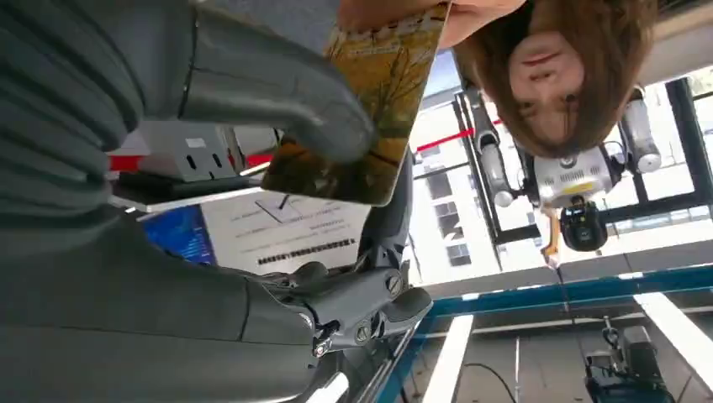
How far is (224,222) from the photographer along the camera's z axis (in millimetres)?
4461

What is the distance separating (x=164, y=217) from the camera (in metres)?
4.31

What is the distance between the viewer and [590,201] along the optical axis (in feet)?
5.17

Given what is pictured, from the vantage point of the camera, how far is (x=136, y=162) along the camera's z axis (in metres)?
1.07

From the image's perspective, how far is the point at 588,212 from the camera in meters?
1.60

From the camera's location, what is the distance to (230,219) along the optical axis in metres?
4.46

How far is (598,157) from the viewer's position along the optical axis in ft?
4.70
